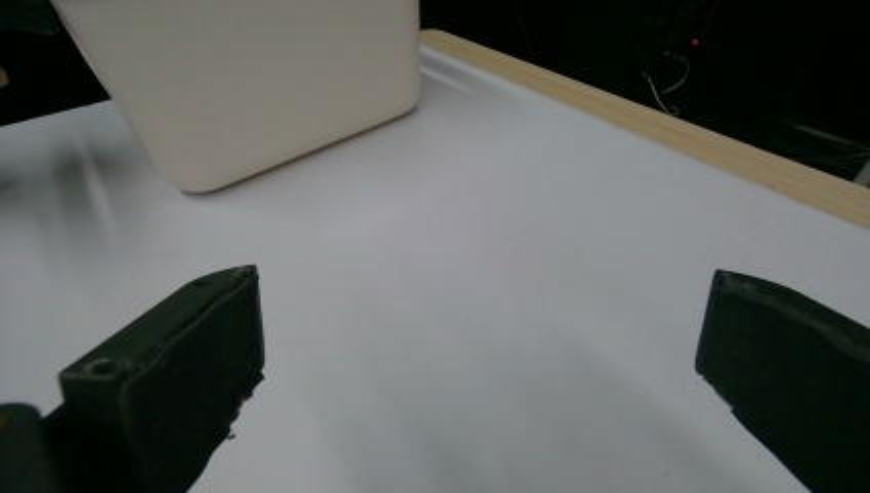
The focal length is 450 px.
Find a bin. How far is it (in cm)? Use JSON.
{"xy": [255, 70], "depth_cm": 31.6}
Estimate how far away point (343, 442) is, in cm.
20.7
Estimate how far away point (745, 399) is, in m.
0.075
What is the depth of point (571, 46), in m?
1.350
